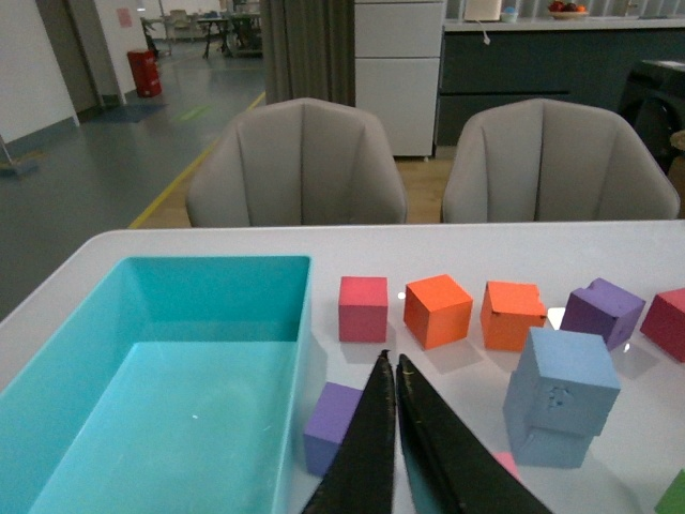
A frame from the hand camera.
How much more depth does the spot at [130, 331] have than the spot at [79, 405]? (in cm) 9.3
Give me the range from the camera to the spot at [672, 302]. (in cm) 48.9
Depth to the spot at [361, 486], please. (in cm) 6.2
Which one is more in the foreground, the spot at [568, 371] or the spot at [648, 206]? spot at [568, 371]
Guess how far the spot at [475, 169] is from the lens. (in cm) 92.6
